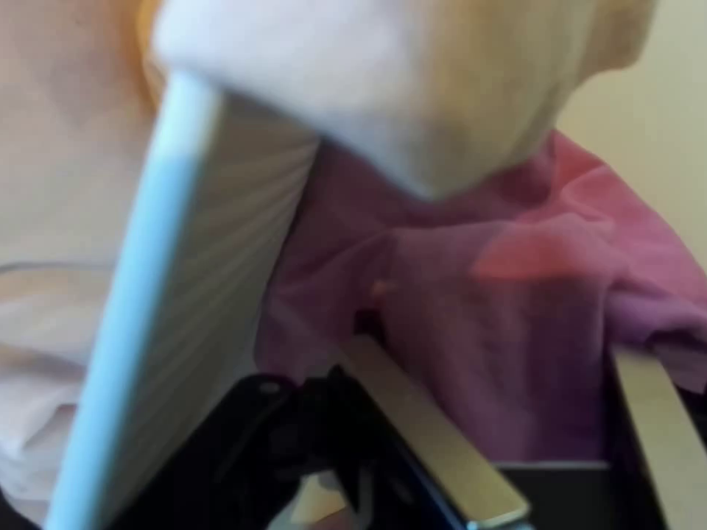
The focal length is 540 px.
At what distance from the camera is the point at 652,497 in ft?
0.265

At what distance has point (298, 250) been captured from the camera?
0.527 feet

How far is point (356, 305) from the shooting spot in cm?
15.3

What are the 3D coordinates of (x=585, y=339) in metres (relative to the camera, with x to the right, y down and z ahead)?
(0.056, 0.018, 0.129)

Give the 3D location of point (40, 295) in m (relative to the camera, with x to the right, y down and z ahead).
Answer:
(-0.081, 0.008, 0.143)

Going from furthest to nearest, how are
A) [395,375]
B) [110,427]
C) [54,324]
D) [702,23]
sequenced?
[702,23], [54,324], [395,375], [110,427]

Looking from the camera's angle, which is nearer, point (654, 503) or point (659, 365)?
point (654, 503)

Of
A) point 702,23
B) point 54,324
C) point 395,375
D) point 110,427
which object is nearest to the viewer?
point 110,427

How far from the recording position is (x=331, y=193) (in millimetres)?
160

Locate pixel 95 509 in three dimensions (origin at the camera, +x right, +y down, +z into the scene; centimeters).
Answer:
(-3.4, 3.2, 7.1)

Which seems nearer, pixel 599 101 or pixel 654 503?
pixel 654 503

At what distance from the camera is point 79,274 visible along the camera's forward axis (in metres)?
0.147

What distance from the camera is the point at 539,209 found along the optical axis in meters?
0.159

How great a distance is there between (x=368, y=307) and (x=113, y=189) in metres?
0.076

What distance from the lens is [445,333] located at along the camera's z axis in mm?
134

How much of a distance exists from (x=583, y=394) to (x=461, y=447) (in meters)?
0.062

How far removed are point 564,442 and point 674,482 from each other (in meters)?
0.051

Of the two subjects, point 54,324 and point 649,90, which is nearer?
point 54,324

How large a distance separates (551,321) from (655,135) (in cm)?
9.9

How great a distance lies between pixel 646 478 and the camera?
0.086 m

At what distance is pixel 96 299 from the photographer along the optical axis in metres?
0.147

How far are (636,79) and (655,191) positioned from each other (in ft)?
0.132

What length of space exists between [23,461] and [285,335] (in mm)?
76
